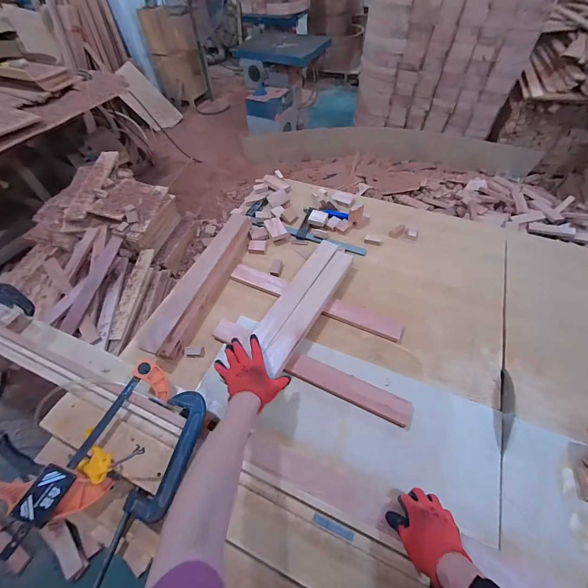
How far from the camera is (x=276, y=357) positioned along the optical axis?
71.4 cm

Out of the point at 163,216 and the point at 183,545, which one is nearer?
the point at 183,545

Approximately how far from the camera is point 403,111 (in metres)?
2.39

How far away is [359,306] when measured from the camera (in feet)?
2.83

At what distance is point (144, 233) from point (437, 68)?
234.1 cm

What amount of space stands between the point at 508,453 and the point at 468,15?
2.54 metres

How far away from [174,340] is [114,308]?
810 millimetres

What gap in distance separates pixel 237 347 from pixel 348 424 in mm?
315

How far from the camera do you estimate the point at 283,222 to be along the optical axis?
1.06 m

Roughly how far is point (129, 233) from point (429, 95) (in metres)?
2.40

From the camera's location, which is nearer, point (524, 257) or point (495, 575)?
point (495, 575)

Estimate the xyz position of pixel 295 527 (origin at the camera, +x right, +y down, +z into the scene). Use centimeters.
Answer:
(0.3, 43.6, 54.0)

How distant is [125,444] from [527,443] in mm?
887

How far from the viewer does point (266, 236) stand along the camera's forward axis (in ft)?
3.43

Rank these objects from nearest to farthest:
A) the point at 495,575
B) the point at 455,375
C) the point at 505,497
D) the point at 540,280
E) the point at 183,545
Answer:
the point at 183,545 < the point at 495,575 < the point at 505,497 < the point at 455,375 < the point at 540,280

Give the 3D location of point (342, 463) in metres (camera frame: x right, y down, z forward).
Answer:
(0.103, 0.362, 0.617)

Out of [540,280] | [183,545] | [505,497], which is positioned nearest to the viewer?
[183,545]

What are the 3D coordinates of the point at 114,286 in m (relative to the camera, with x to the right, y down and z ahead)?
(-0.895, -0.036, 1.447)

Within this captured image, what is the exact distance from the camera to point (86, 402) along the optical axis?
2.288 feet

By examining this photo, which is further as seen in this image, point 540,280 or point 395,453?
point 540,280

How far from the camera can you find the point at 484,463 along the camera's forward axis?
63.1 cm

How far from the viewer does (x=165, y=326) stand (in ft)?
2.48

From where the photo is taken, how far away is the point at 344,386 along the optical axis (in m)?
0.72
